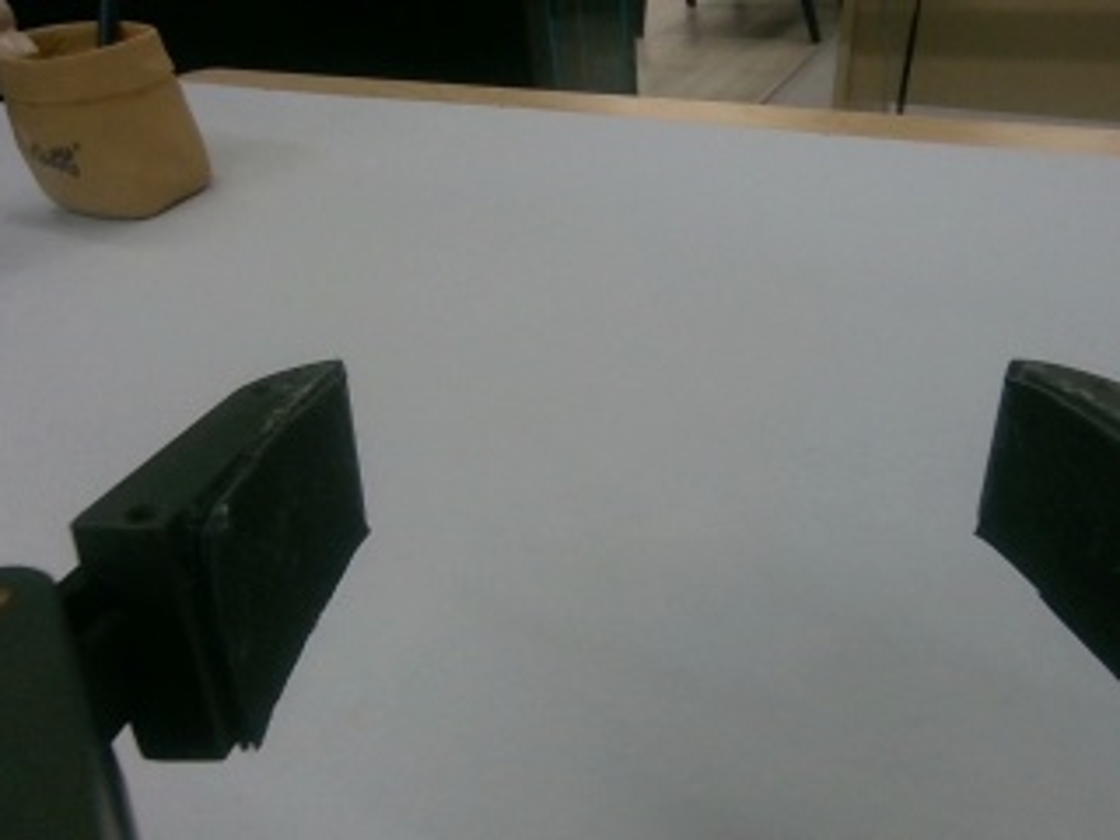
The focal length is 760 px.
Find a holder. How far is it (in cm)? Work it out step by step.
Location: (106, 120)
Opposite edges: (22, 150), (178, 87)
Size in pixels = √((178 − 22)² + (150 − 87)²) = 168 px
Actual size ≈ 7.8 cm
Depth = focal length × actual size ÷ size in pixels = 760 × 7.8 ÷ 168 = 35.3 cm
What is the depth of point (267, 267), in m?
0.33
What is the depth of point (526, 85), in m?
1.57
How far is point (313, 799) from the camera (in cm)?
15.0
